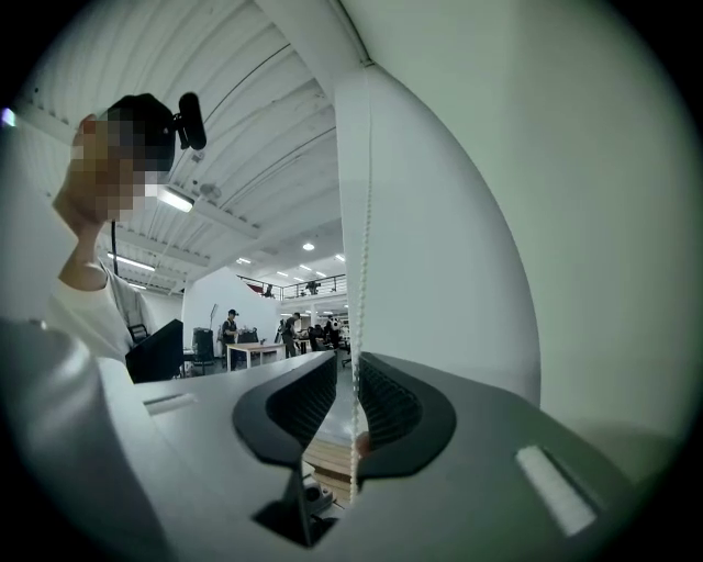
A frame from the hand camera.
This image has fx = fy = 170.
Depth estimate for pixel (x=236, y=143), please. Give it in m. 0.969
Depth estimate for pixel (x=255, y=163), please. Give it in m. 1.194
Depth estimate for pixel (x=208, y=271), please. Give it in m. 2.731
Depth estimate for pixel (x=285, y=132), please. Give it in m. 0.987
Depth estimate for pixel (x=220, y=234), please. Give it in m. 2.063
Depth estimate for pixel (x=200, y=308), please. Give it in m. 3.028
